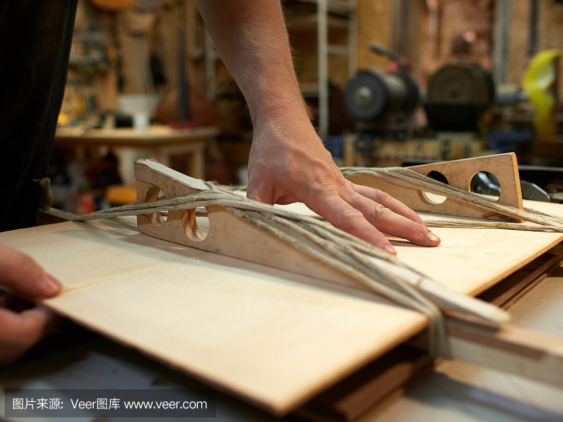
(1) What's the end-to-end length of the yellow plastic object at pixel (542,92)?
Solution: ~1 foot
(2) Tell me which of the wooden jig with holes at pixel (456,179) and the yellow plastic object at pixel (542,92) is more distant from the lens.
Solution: the yellow plastic object
